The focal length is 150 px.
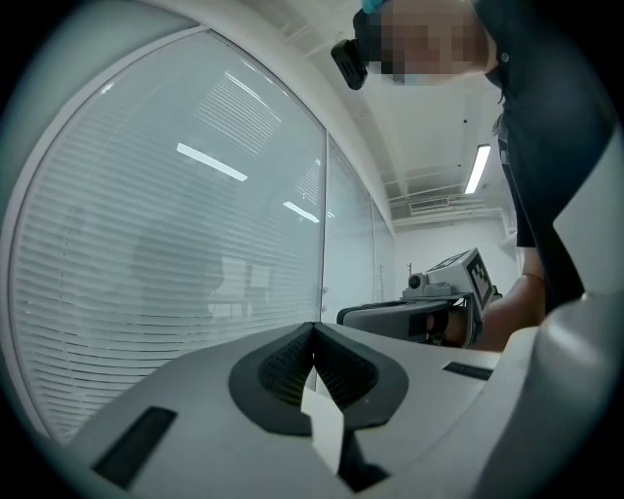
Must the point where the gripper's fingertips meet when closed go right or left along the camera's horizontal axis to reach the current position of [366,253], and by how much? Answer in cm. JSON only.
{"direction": "right", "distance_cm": 45.4}

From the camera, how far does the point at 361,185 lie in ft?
4.292

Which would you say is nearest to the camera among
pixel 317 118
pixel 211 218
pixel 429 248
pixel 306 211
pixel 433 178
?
pixel 211 218

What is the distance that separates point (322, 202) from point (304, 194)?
0.139 m

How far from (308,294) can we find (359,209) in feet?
2.888

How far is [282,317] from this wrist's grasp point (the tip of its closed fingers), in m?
0.492

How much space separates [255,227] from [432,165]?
283.7cm

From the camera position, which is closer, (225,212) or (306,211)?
(225,212)

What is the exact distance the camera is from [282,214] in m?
0.575

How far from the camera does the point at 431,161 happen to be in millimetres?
1737

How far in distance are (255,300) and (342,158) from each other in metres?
1.176

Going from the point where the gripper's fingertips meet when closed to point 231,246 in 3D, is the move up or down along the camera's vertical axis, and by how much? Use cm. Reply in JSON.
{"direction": "up", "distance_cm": 6.8}

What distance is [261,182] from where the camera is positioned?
504 millimetres

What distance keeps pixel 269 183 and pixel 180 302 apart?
49.1 centimetres

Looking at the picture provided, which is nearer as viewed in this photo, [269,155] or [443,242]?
[269,155]

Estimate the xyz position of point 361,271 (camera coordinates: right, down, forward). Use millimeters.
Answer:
(379, 160, 1100)

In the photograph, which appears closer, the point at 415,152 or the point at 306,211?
the point at 306,211

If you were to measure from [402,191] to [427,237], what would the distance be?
1.025 meters

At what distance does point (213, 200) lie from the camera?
0.368 metres

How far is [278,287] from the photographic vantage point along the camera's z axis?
1.766ft

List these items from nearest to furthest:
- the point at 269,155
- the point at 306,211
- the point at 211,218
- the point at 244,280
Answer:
1. the point at 211,218
2. the point at 244,280
3. the point at 269,155
4. the point at 306,211

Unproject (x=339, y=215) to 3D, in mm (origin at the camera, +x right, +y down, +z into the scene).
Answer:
(176, -224, 917)

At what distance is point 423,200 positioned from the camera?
96.33 inches

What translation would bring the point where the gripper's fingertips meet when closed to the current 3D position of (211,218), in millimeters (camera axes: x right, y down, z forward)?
(-295, -145, 255)

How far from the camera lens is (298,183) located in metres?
0.660

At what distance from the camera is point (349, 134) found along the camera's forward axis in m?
1.292

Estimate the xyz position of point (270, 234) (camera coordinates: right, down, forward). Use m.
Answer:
(-0.153, -0.061, 0.528)
